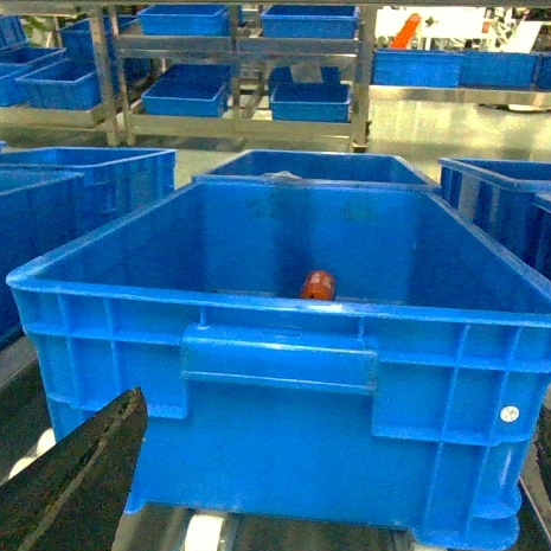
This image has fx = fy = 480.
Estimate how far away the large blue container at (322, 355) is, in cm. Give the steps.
Physical size ≈ 30.4 cm
Opposite edges: (22, 321), (548, 382)
Size in the image = sqrt((548 - 22)^2 + (382 - 321)^2) = 530 px
Depth = focal length * physical size / size in the image = 480 * 30.4 / 530 = 27.5 cm
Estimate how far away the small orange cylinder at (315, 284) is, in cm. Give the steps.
Physical size ≈ 4.2 cm
Opposite edges: (303, 284), (334, 286)
Size in the image = sqrt((334 - 303)^2 + (286 - 284)^2) = 31 px
Depth = focal length * physical size / size in the image = 480 * 4.2 / 31 = 65.0 cm
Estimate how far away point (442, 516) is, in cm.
30.6
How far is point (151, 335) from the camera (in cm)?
26.9
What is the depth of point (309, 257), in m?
0.681
